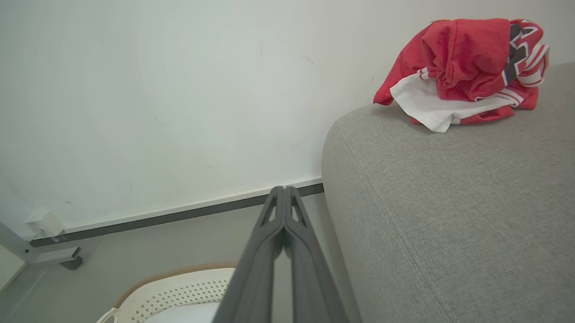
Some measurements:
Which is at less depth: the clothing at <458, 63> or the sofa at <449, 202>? the sofa
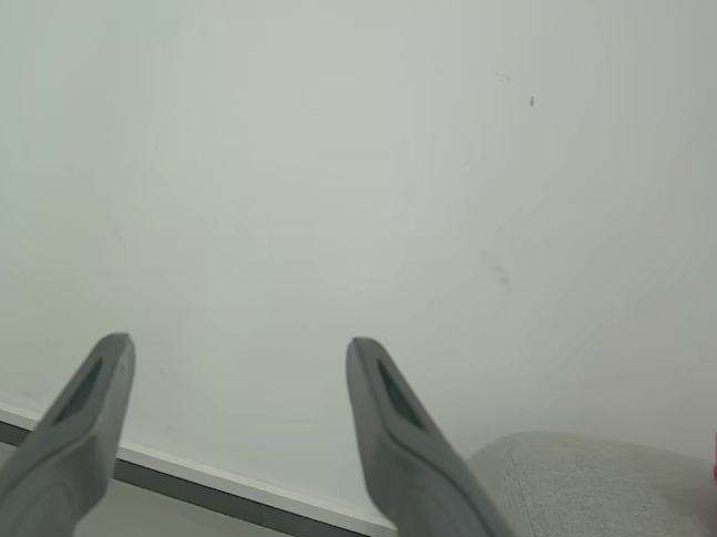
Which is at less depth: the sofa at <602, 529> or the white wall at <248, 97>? the sofa
